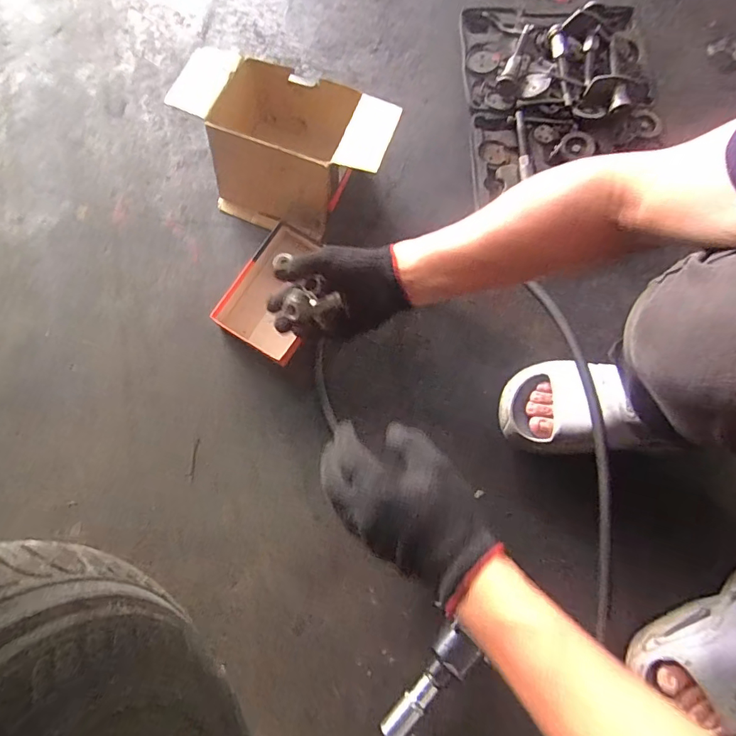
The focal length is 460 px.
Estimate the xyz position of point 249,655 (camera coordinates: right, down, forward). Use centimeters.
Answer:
(-15.5, 37.0, 60.9)

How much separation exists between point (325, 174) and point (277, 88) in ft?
0.596

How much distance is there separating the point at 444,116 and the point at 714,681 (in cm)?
86.8

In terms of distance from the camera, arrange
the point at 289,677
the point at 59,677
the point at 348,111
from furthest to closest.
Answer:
the point at 348,111
the point at 289,677
the point at 59,677

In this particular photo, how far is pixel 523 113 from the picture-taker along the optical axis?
745mm

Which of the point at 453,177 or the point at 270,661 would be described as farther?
the point at 453,177

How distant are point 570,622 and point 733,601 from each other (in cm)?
44.2

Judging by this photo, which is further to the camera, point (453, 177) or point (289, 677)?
point (453, 177)

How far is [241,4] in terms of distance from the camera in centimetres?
82.5

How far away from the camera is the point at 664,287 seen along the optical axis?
31.6cm

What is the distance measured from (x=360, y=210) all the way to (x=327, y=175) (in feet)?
0.513

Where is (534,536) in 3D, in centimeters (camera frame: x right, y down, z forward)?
(23.5, 23.6, 67.4)

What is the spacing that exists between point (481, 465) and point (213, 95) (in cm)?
65.8

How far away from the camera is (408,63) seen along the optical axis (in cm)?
81.1

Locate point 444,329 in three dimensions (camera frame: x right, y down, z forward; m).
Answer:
(0.113, -0.060, 0.688)

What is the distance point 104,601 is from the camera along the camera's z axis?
0.256 meters

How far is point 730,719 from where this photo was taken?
590 mm

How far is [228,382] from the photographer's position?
0.658m

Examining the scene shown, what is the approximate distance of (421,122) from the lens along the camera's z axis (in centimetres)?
76.4

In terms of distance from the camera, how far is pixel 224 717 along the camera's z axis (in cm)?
36.1

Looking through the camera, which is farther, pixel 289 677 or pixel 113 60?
pixel 113 60

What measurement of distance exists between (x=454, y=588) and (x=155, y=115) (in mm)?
840

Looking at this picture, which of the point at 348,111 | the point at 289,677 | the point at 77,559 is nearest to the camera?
the point at 77,559
